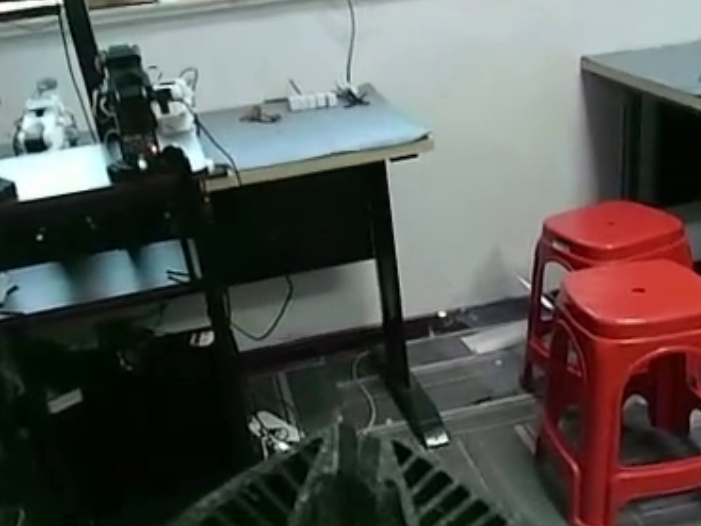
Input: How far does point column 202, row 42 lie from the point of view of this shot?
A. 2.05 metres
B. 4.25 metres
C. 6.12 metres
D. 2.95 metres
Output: A. 2.05 metres
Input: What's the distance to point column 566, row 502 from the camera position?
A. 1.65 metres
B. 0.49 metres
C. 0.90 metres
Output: A. 1.65 metres
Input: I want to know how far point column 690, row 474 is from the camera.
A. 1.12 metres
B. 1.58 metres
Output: B. 1.58 metres
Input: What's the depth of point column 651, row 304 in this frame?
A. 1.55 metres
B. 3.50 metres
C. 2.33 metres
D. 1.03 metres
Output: A. 1.55 metres
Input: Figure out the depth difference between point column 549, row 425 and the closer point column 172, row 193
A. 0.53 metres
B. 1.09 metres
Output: A. 0.53 metres
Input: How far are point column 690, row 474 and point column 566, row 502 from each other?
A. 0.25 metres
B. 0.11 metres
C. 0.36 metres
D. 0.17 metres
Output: A. 0.25 metres
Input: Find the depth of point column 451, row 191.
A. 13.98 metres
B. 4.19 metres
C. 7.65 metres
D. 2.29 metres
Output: D. 2.29 metres
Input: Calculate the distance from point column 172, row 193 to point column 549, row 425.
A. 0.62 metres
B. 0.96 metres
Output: B. 0.96 metres
